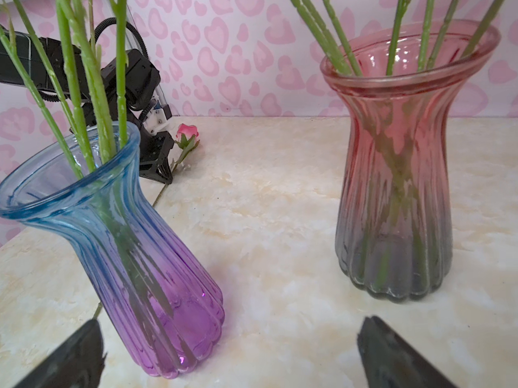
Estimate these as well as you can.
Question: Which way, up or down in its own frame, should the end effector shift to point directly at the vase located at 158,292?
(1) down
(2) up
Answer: (1) down

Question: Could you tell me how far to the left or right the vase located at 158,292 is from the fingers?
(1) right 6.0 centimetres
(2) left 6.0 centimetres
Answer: (2) left 6.0 centimetres

